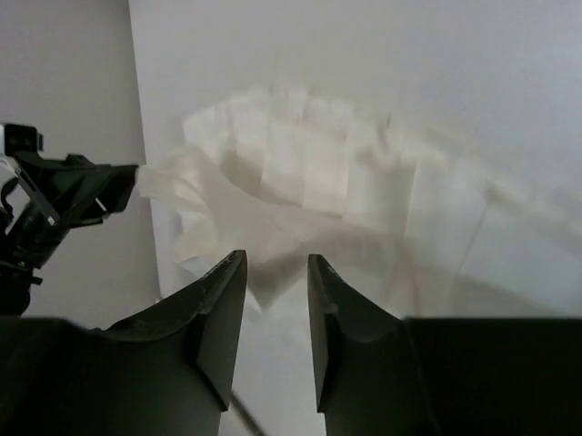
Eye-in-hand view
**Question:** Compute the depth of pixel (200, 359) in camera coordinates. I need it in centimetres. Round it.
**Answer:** Seen from the camera, pixel (200, 359) lies at a depth of 8 cm.

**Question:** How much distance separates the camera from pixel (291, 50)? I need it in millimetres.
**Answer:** Pixel (291, 50) has a depth from the camera of 287 mm.

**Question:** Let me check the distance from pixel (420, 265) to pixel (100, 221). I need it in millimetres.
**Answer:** Pixel (420, 265) and pixel (100, 221) sit about 396 mm from each other.

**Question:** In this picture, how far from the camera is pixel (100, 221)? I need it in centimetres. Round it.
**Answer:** Seen from the camera, pixel (100, 221) lies at a depth of 45 cm.

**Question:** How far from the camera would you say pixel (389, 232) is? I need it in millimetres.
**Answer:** The range from the camera to pixel (389, 232) is 223 mm.

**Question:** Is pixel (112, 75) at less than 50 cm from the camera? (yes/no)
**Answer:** no

